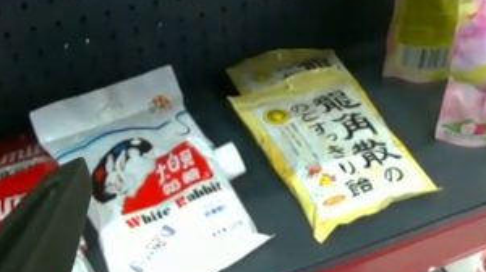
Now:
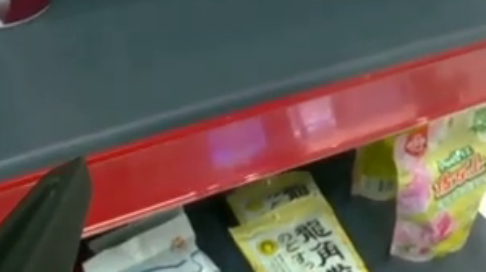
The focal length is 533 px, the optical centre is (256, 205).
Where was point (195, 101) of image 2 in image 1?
out of view
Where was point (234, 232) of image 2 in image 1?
[234, 100]
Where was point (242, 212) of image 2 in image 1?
[244, 83]
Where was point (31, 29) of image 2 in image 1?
out of view
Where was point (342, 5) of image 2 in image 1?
out of view
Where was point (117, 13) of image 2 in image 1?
out of view
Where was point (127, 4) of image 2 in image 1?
out of view
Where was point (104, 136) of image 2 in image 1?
out of view
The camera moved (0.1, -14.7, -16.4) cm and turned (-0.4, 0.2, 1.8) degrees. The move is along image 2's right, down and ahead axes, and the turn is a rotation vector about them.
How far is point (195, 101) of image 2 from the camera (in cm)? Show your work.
Same point in image 1: out of view, so can't triangulate
Depth by eye: about 28.3 cm
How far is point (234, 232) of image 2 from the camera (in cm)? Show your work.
Same point in image 1: (234, 100)
Lens distortion: small
Corrected for the turn = (234, 100) rotated by (0.4, -0.2, -1.8) degrees = (229, 97)
Disparity in y = 97 - 232 = -135 px
Pixels from centre = 97 - 205 = -108 px
Depth = (focal length * move down - pixels from centre * move ahead) / disparity = (533 * (-14.7) - (-108) * (-16.4)) / (-135) = (-7835.1 - 1771.2) / (-135) = -9606.3 / (-135) = 71.2 cm
